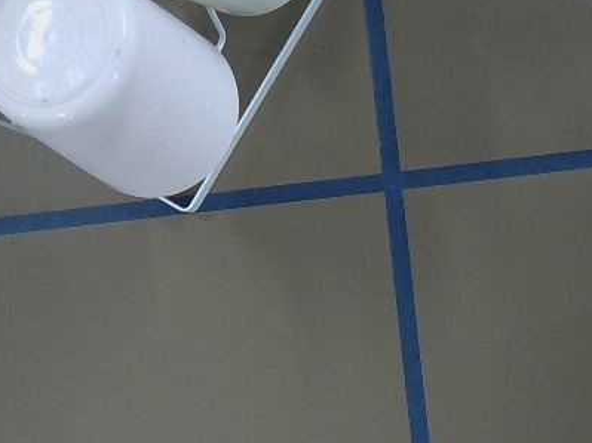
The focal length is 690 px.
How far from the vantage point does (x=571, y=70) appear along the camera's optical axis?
37.1cm

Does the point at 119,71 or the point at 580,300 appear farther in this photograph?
the point at 580,300

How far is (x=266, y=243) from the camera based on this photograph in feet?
1.26

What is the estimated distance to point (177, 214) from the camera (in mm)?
392

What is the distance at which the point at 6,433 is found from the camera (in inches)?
15.64

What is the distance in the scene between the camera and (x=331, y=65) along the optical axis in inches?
15.19

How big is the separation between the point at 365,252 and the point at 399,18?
0.13 metres

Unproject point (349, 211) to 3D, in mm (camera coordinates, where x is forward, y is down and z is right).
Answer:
(381, -6, 30)

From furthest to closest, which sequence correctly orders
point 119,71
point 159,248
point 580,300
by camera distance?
point 159,248
point 580,300
point 119,71

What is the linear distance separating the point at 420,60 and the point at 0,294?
27.0 centimetres

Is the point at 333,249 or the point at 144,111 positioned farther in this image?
the point at 333,249

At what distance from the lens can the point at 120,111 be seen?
0.780 ft

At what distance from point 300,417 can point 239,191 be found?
0.427 ft

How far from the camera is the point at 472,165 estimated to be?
37.5 cm

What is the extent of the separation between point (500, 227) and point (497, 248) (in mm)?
11

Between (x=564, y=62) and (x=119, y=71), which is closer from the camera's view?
(x=119, y=71)

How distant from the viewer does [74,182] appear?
1.311ft

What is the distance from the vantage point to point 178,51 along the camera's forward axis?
0.845 feet

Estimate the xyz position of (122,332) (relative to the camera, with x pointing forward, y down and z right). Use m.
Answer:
(0.392, 0.063, -0.098)

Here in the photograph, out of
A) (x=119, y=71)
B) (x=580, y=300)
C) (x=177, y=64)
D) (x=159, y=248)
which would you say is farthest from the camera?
(x=159, y=248)

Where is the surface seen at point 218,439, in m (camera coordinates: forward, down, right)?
(0.384, 0.123, -0.043)

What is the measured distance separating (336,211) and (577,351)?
15.3cm

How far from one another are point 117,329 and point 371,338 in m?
0.14
